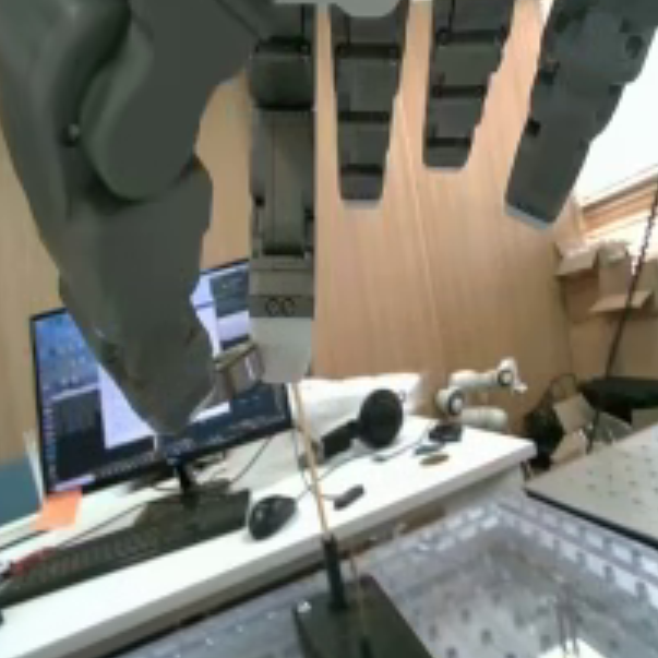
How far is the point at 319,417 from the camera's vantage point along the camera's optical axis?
1129 mm

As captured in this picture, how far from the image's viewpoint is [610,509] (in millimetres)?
367

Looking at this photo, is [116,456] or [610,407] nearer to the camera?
[116,456]

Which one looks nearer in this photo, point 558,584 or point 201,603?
point 558,584

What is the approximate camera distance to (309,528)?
721mm

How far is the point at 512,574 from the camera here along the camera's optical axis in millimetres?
324

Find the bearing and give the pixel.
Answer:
[234,371]

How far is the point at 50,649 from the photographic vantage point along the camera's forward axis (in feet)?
1.96

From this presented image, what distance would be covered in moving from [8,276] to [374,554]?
2660 millimetres

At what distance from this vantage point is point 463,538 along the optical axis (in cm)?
39.5

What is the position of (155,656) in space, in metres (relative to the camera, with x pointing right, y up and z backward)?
(-0.136, -0.194, -0.357)

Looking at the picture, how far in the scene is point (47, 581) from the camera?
2.540 feet

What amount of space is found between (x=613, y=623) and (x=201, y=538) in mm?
686

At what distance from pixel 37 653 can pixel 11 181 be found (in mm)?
2451

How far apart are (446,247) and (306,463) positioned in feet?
6.95

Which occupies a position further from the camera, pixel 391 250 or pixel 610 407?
pixel 391 250

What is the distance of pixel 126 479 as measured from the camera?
0.98 m

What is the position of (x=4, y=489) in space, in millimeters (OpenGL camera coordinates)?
(-1518, -566, -2138)
